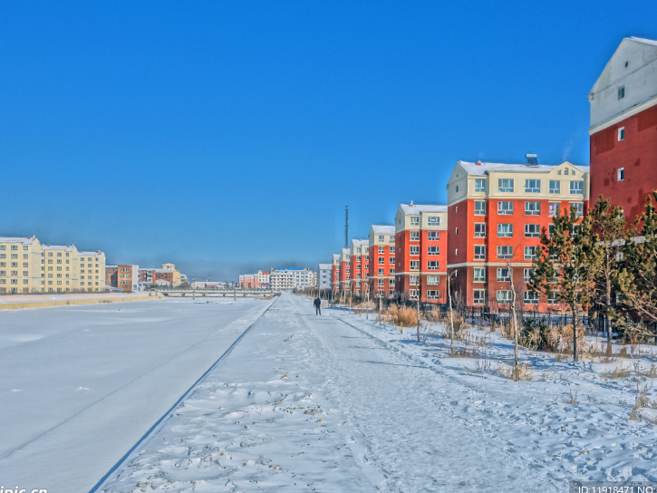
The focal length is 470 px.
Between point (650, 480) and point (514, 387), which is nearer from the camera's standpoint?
point (650, 480)

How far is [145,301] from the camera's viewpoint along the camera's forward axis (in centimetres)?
7810

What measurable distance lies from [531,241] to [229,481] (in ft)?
155

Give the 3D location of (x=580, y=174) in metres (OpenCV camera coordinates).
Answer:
(24.90, -7.10, 46.95)

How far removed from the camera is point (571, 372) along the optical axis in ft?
42.8

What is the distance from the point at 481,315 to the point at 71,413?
2488cm

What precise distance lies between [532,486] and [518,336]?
14512mm

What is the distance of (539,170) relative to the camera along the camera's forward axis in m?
47.4

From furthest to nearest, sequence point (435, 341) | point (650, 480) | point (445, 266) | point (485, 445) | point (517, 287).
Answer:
point (445, 266), point (517, 287), point (435, 341), point (485, 445), point (650, 480)

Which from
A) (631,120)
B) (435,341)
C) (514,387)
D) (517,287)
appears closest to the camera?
(514,387)

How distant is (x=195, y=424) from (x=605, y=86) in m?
28.9

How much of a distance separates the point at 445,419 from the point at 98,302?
70.3 m

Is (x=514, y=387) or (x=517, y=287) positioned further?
(x=517, y=287)

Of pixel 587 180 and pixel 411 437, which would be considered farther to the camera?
pixel 587 180

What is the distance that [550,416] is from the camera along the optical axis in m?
8.20

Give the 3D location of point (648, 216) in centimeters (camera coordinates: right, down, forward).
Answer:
(908, -86, 1351)

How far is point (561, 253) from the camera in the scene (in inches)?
640

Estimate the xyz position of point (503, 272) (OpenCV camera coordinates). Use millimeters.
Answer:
(17339, 2587, 46875)

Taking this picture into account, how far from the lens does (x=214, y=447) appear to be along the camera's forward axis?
649 cm

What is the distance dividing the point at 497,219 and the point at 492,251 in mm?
3221

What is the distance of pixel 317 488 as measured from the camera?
5.29 m

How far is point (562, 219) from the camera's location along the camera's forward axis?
53.5 feet

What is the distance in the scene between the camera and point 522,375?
39.4ft
